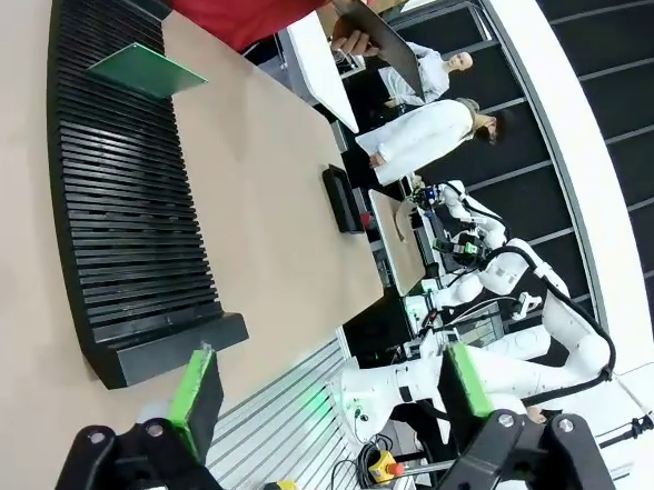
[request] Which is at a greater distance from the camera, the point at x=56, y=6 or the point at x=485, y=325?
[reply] point at x=485, y=325
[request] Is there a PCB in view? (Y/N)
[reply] Y
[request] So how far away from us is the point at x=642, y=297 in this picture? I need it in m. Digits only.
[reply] 3.81
